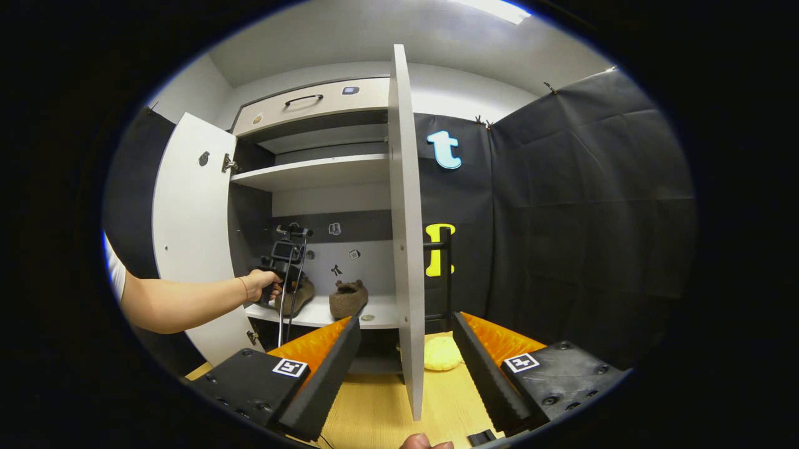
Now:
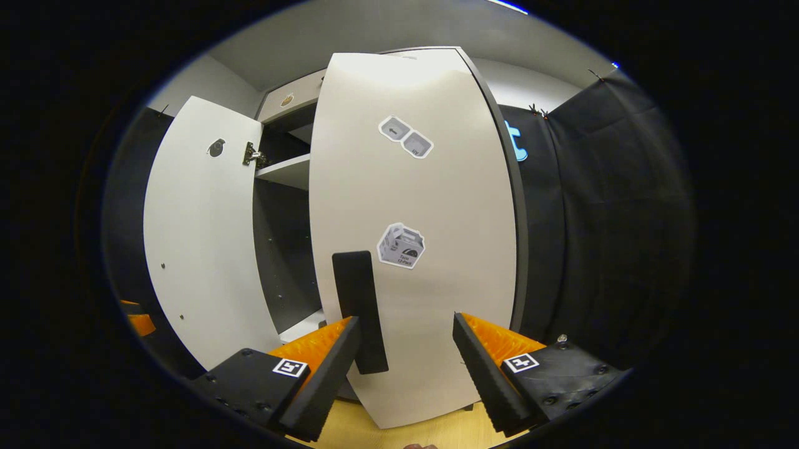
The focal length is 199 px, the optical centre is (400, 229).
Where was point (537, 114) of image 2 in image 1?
[481, 125]
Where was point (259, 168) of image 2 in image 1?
[233, 174]
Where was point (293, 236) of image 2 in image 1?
[254, 228]
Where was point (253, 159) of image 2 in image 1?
[229, 167]
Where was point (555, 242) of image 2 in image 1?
[483, 240]
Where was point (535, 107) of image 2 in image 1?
[480, 118]
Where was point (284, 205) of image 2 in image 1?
[249, 203]
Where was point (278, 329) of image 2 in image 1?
[244, 304]
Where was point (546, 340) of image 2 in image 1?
hidden
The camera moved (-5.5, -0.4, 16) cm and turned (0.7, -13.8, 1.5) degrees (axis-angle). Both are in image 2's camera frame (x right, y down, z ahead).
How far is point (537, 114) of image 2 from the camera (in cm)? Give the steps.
Match in image 1: (481, 125)
Lens distortion: too large to triangulate
Depth by eye ≈ 82.6 cm
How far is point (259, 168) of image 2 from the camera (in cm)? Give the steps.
Match in image 1: (233, 174)
Lens distortion: too large to triangulate
Depth by eye ≈ 35.9 cm
